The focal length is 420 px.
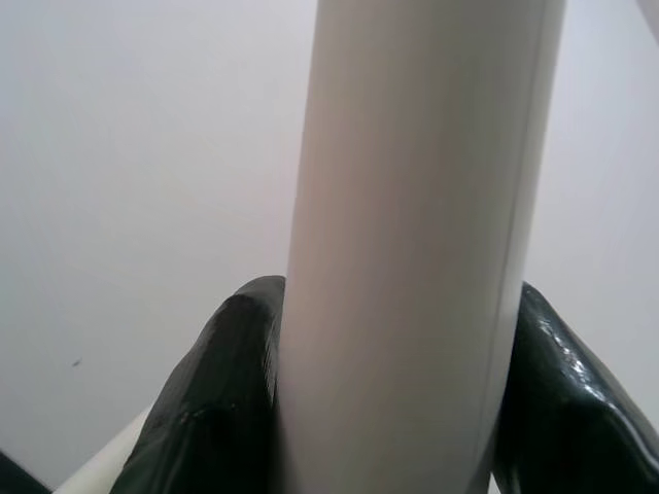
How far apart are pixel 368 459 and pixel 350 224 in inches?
1.32

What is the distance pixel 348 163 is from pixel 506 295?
29 mm

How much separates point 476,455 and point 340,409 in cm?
2.2

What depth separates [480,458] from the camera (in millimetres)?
62

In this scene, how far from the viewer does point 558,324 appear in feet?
0.211

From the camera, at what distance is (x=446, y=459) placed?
0.061m

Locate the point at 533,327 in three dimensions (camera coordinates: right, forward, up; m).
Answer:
(0.031, 0.064, -0.013)

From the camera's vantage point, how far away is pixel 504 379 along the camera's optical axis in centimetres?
6.3

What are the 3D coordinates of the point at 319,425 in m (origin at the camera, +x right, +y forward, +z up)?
(-0.001, 0.060, -0.027)

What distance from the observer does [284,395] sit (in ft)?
0.210

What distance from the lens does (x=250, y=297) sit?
0.071 meters

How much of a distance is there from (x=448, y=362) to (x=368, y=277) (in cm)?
1.7

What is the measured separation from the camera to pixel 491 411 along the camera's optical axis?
0.204 feet

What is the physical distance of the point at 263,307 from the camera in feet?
0.227

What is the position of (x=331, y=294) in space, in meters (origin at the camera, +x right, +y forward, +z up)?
(0.000, 0.059, -0.007)

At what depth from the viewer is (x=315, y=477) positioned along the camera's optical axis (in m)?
0.061
